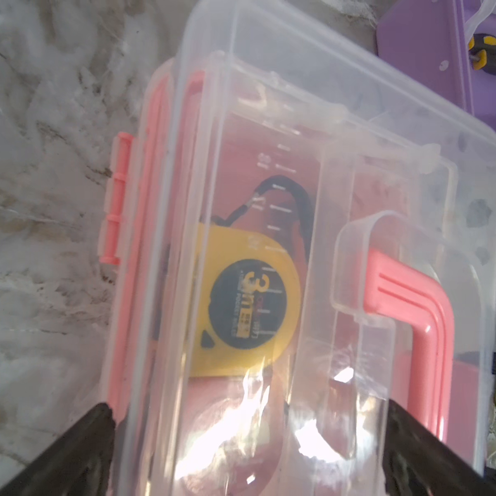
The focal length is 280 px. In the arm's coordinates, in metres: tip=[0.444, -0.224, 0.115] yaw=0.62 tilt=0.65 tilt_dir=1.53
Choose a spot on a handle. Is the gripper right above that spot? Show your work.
Handle: at (403, 295)
Spot straight below the gripper: (182, 340)
Error right in the image ≈ 0.045 m
Error up in the image ≈ 0.038 m
Image right, in the arm's axes = (cos(yaw), sin(yaw)) = (cos(0.62), sin(0.62)) = (0.814, 0.581)
Image up, in the arm's axes = (-sin(yaw), cos(yaw)) = (-0.581, 0.814)
Move = error right * image right + error up * image up = 0.045 * (0.814, 0.581) + 0.038 * (-0.581, 0.814) = (0.015, 0.057) m
Goal = tip + move = (0.444, -0.224) + (0.015, 0.057) = (0.459, -0.167) m
Length of the move = sqrt(0.015^2 + 0.057^2) = 0.059 m
Lined up (within 0.02 m)? 0.059 >= 0.02, so no
